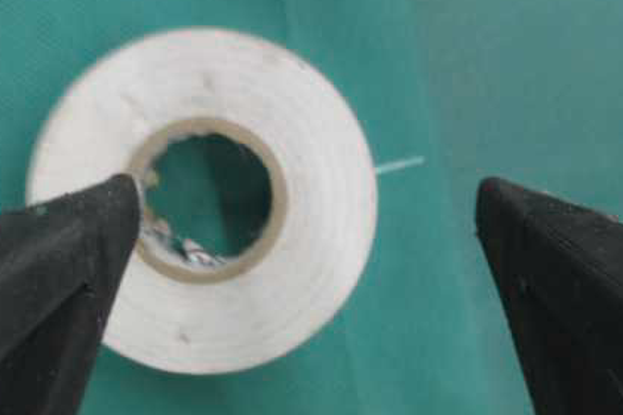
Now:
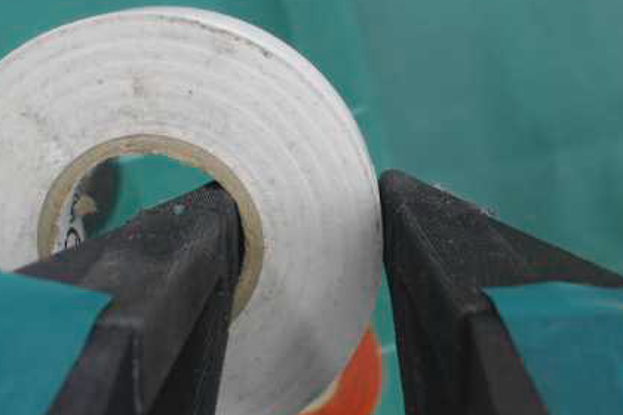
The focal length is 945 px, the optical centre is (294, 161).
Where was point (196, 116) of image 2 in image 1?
moved
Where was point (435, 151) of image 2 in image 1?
hidden
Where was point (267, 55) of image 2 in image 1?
moved
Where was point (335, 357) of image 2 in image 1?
moved
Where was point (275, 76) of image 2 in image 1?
moved
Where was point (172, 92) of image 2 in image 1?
moved
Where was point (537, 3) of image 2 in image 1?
out of view
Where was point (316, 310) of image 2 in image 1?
moved
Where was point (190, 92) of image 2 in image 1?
moved
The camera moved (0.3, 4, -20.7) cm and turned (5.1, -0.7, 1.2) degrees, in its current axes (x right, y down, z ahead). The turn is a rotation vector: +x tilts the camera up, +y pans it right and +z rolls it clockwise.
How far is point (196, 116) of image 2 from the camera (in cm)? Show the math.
Same point in image 1: it moved, so can't triangulate
Depth by eye ~ 14.4 cm
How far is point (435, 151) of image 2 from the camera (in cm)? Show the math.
Same point in image 1: hidden, so can't triangulate
Depth by eye ~ 43.7 cm
